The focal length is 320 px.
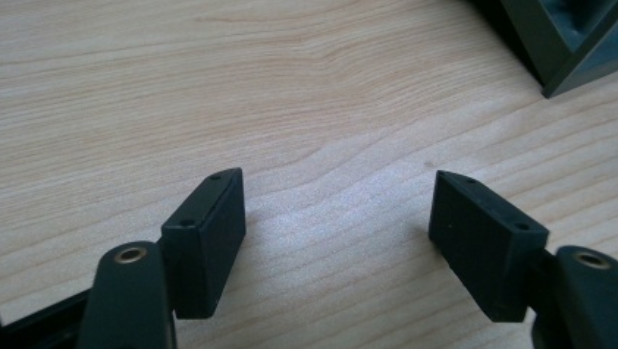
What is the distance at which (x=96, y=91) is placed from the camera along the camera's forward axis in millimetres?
137

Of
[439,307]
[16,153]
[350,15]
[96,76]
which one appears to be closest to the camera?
[439,307]

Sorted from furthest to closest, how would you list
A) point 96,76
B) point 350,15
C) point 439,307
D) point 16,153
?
point 350,15 > point 96,76 > point 16,153 > point 439,307

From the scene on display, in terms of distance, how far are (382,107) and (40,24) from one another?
17.2cm

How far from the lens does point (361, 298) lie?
0.097 meters

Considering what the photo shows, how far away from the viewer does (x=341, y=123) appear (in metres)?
0.131

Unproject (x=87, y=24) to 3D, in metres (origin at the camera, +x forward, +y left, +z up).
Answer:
(0.158, 0.111, 0.075)

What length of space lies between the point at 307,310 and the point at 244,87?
0.312 ft

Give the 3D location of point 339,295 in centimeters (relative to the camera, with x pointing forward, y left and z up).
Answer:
(9.8, -1.0, -3.7)

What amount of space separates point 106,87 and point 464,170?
0.504ft

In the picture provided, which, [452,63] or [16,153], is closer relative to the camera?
[16,153]

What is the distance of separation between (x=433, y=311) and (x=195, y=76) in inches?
5.18

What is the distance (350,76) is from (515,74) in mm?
78

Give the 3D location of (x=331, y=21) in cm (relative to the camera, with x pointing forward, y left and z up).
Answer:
(16.4, -1.1, 7.9)

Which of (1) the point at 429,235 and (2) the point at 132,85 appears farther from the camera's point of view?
(2) the point at 132,85

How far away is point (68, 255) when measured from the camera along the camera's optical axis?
0.335 ft

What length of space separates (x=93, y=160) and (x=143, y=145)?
18 mm

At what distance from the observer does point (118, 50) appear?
0.490 feet

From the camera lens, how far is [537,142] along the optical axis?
0.423 feet

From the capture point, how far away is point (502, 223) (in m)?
0.064

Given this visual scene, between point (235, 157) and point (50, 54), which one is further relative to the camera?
point (50, 54)

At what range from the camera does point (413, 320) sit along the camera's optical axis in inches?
3.73

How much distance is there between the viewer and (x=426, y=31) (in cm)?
16.1
